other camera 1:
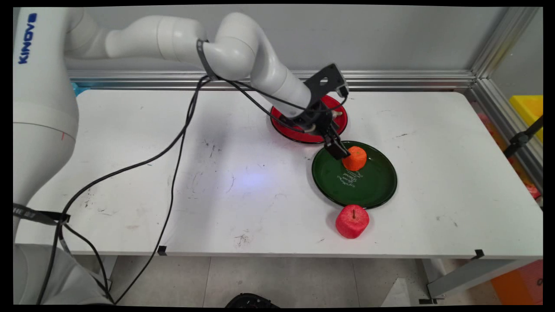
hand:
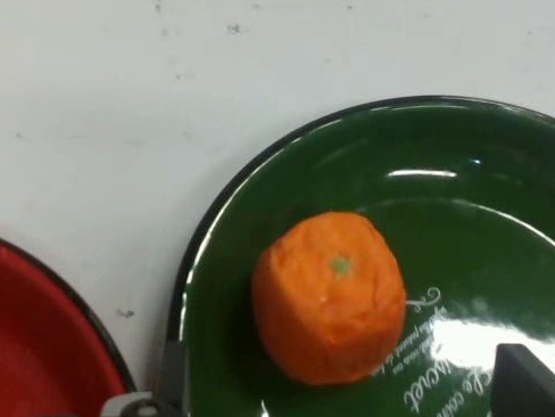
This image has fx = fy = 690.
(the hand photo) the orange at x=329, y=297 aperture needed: 2 inches
